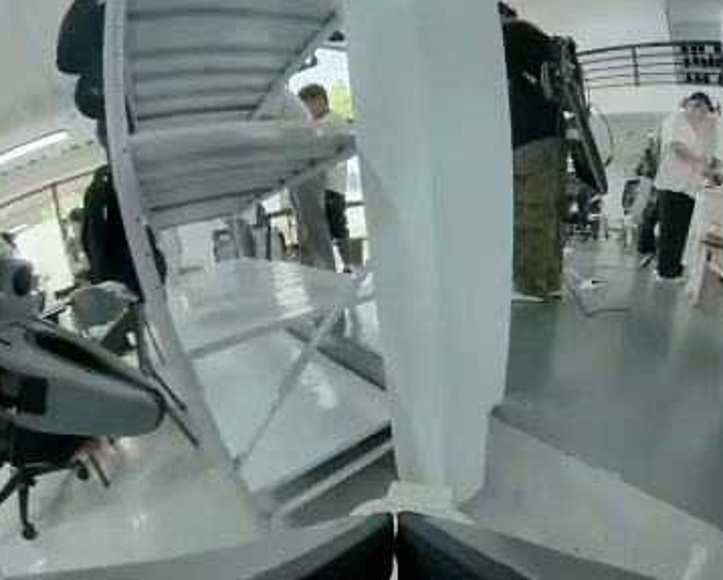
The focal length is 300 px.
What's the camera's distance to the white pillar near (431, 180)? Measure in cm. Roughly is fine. Close to 50 cm.
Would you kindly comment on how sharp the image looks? Somewhat soft and blurry
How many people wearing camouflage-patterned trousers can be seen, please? One
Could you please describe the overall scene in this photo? This is a bright indoor workspace with a glossy floor, where a few people are standing and working among equipment and cables. A pale metal structure with shelf-like or step-like levels is in the foreground beside a tall white upright, with chairs on the left. A railing runs along an upper level at the top right.
